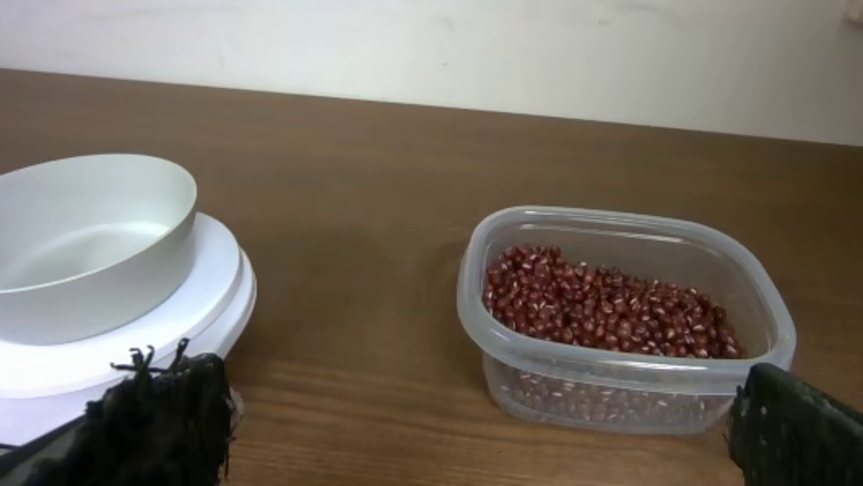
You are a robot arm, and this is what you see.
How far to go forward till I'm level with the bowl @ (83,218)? Roughly 204 mm ahead of the tips.
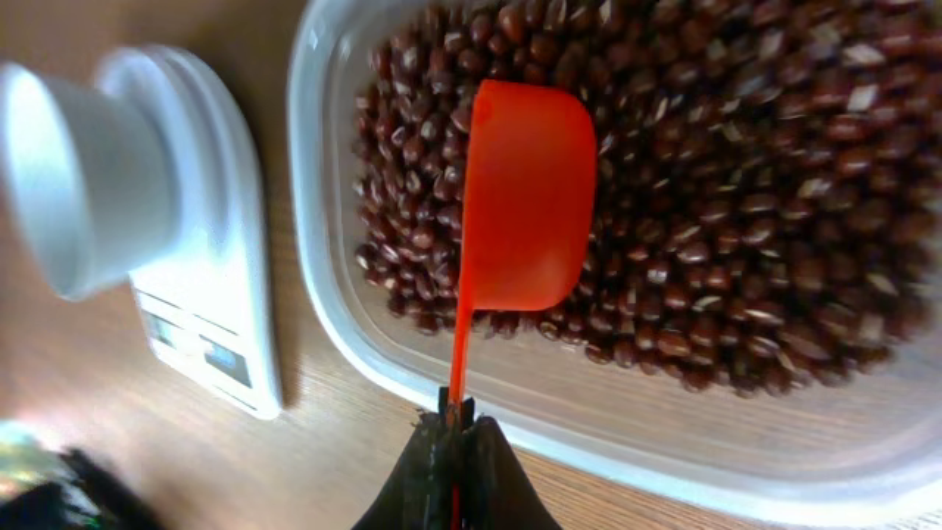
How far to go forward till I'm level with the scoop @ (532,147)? Roughly 28 mm ahead of the tips.
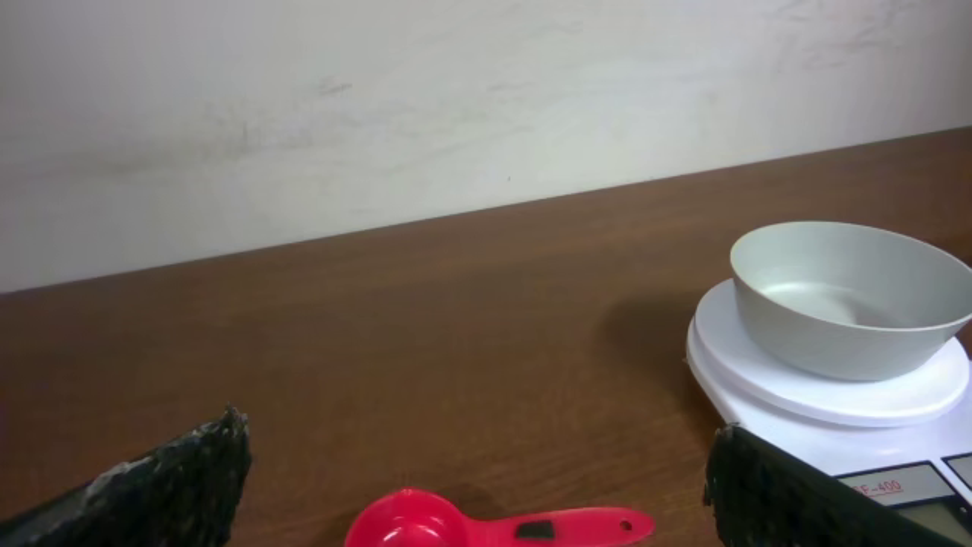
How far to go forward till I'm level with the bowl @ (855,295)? Roughly 211 mm ahead of the tips.
